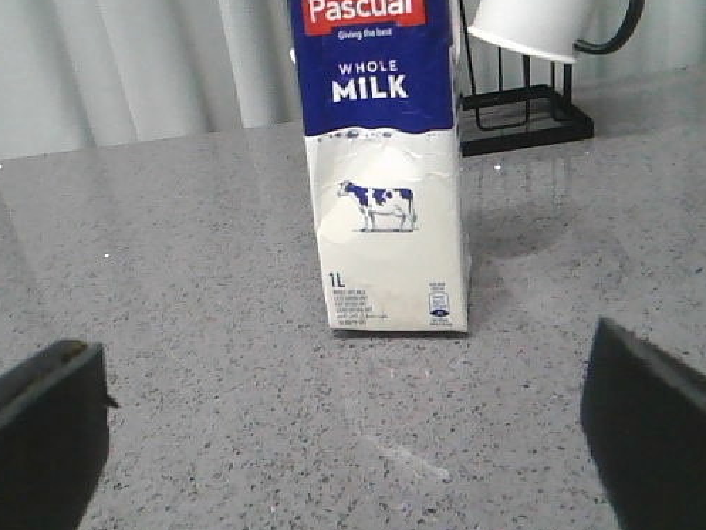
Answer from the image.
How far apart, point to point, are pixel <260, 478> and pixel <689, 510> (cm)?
approx. 24.5 cm
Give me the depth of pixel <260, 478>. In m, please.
approx. 0.302 m
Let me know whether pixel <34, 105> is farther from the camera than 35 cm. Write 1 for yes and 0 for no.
1
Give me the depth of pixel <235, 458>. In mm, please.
approx. 315 mm
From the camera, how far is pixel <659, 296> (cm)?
approx. 37.4 cm
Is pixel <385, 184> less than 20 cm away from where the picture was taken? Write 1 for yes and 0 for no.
0
